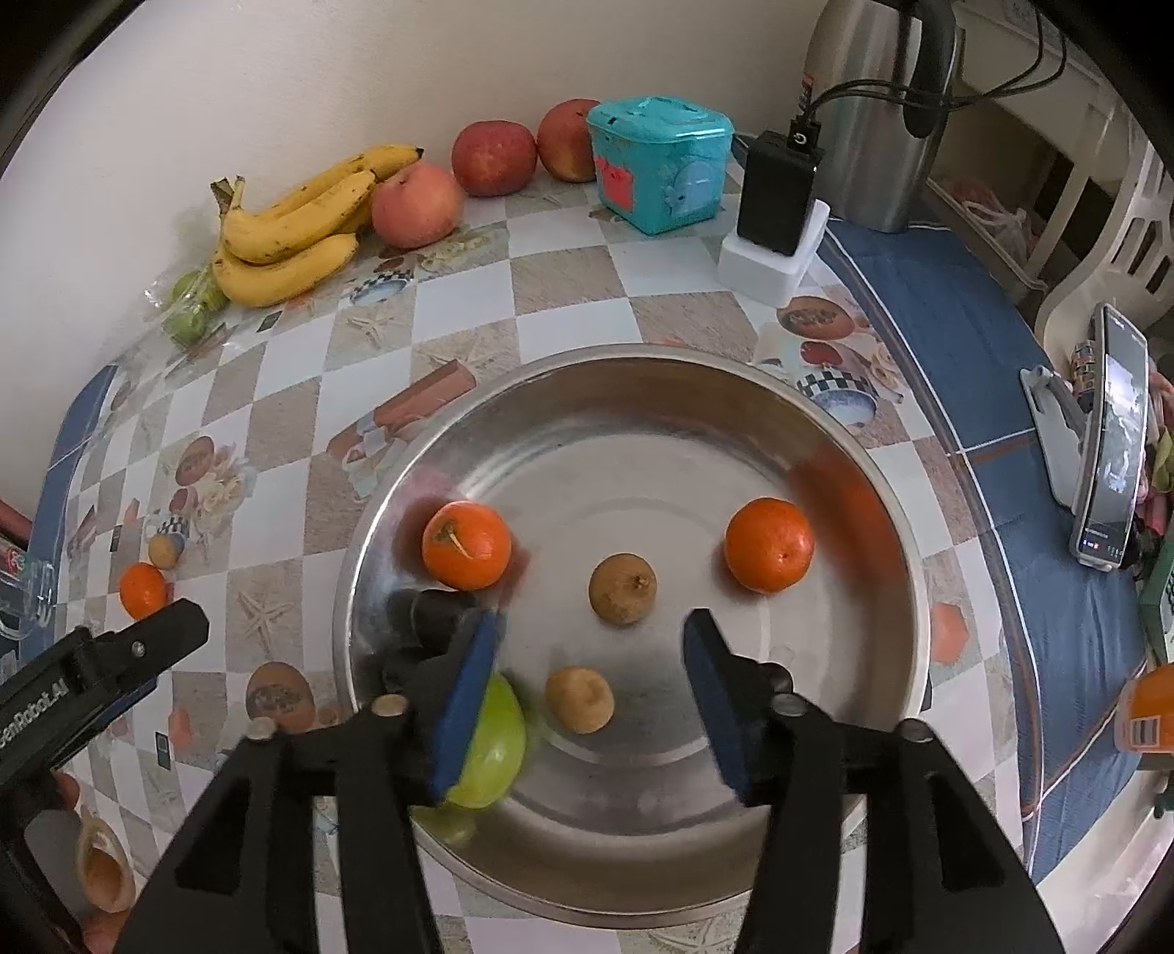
1. Tell me the x, y and z of the kiwi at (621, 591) as seen from the camera, in centimetres, with x right, y up, z backward.
(1.3, -3.1, -16.0)
2. Report the vector from the camera to the smaller tangerine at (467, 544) as three numbers in centimetres, with axes x right, y up, z backward.
(-4.5, -1.5, -16.6)
